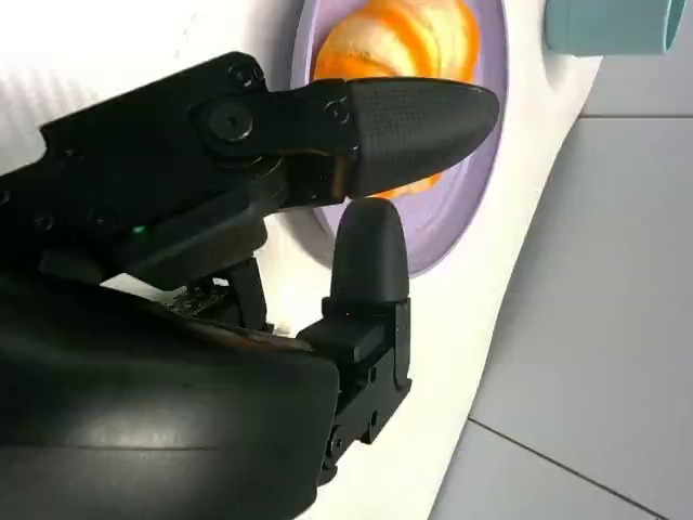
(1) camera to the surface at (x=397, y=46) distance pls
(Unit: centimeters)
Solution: 19.7 centimeters.
